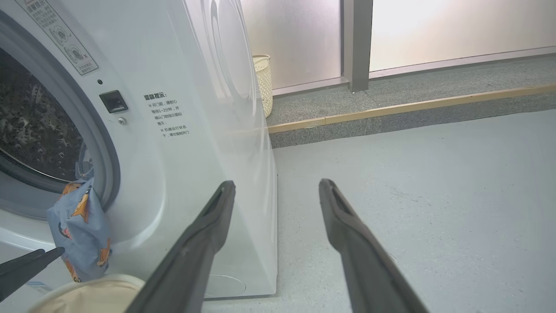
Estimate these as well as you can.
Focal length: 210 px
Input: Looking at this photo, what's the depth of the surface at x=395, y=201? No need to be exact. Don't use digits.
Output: sixty-five centimetres
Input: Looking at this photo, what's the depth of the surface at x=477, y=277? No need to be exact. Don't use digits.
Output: forty-four centimetres
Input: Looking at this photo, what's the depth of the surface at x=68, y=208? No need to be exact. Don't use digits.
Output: thirty centimetres
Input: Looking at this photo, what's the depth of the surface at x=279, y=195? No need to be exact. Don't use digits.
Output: seventy-five centimetres
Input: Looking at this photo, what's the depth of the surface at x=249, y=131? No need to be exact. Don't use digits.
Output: forty-one centimetres
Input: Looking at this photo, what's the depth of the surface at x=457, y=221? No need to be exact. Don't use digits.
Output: fifty-five centimetres
